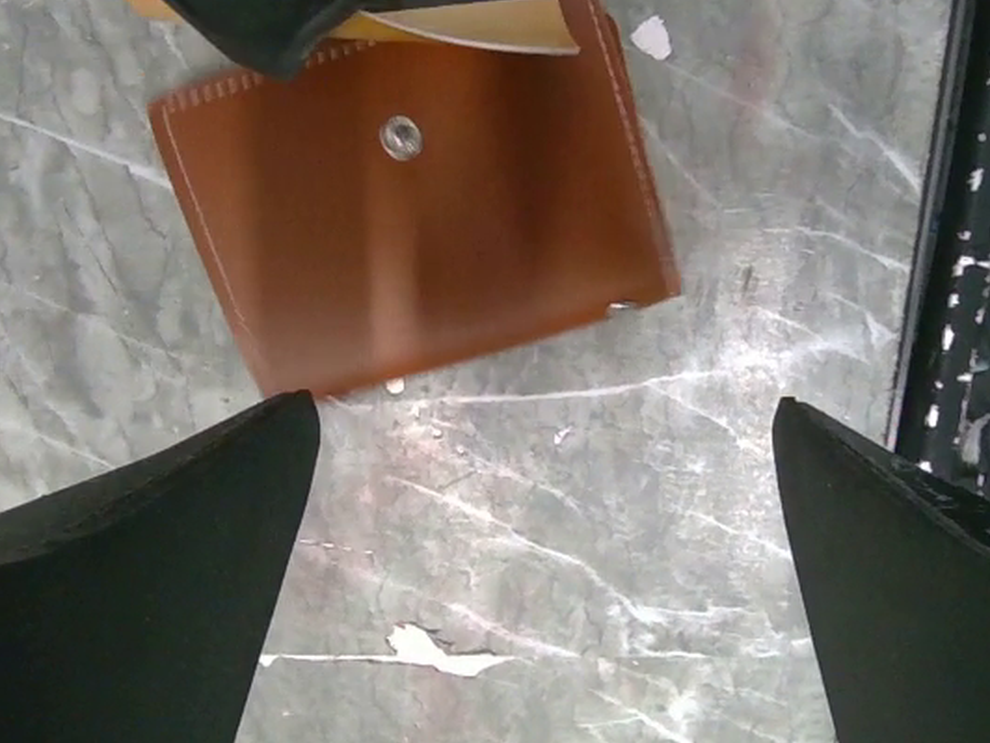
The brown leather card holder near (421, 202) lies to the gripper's left.
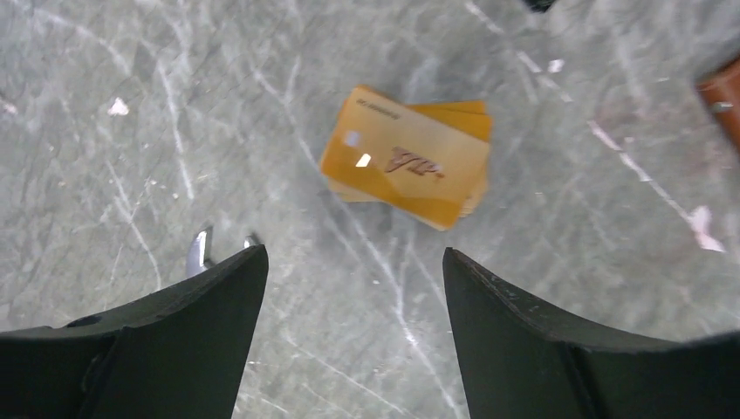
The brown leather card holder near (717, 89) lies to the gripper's right.
